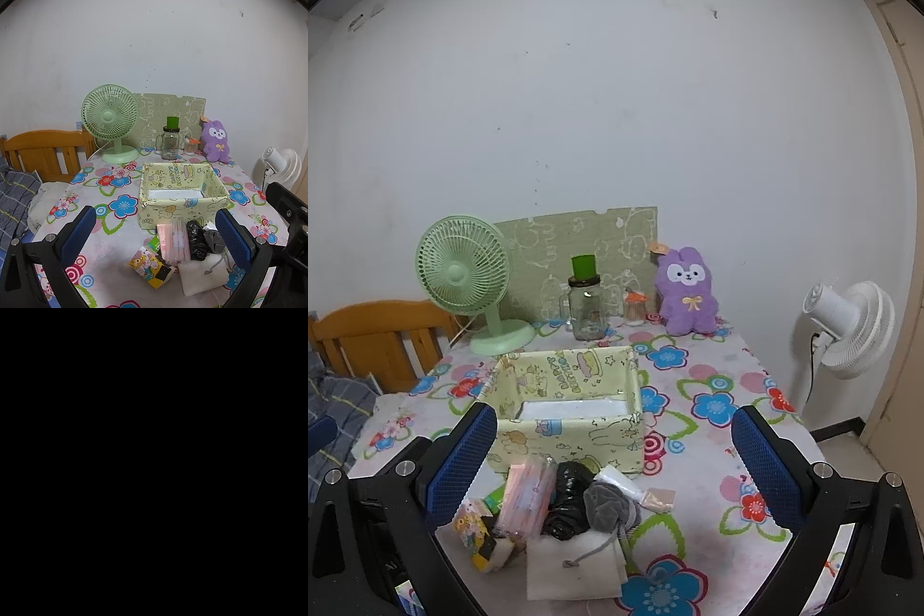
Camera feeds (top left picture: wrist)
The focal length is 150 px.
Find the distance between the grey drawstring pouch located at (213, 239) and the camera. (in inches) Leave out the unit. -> 9.0
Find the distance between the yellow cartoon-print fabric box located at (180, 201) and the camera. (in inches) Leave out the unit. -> 10.3
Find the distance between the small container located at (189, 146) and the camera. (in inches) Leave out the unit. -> 26.8
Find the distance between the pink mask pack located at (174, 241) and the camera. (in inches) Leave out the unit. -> 9.1
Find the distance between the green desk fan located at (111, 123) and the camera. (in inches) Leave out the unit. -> 19.4
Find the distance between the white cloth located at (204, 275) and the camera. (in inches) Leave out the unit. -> 6.8
